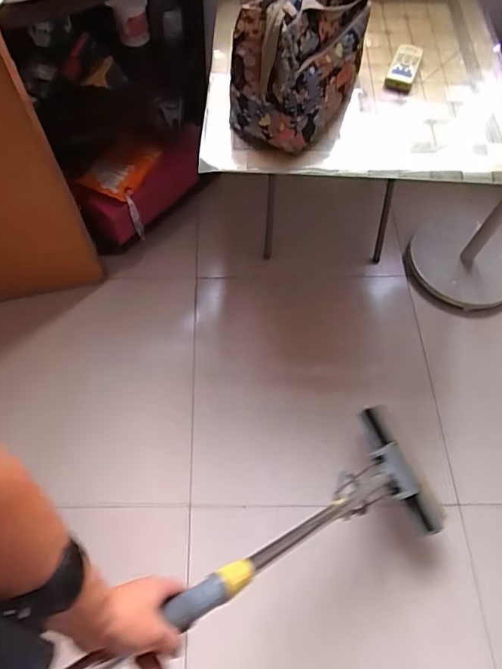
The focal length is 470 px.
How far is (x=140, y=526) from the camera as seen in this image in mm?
1054

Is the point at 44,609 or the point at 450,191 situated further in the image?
the point at 450,191

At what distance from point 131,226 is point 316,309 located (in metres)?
0.596

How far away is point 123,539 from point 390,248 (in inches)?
40.81

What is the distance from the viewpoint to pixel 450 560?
1.033 metres

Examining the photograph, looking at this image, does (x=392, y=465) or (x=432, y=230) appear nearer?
(x=392, y=465)

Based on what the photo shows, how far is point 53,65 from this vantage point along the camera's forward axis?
100.3 cm

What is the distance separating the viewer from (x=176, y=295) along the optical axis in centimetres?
134.0

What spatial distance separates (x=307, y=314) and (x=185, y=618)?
3.404ft

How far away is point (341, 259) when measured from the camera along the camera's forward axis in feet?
4.270

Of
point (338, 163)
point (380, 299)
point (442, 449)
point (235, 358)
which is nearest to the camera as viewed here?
point (338, 163)

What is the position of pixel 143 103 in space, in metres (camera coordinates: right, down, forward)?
(-0.274, -0.590, 1.136)

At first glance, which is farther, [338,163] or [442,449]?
[442,449]

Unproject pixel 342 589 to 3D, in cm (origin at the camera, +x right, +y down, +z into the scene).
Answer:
(19.7, 55.3, 107.8)

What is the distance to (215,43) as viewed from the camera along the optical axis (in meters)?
1.002

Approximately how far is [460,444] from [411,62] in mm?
892

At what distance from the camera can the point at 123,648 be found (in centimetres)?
41.3

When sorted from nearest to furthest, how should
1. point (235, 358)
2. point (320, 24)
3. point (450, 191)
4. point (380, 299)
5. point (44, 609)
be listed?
1. point (44, 609)
2. point (320, 24)
3. point (450, 191)
4. point (380, 299)
5. point (235, 358)

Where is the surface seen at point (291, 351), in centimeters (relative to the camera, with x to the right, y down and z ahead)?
(12.8, 5.0, 152.6)

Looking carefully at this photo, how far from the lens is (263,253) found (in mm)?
1369

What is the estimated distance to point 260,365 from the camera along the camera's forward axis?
5.146 feet

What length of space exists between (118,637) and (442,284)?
1208mm

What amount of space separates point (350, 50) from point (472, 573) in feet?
3.449
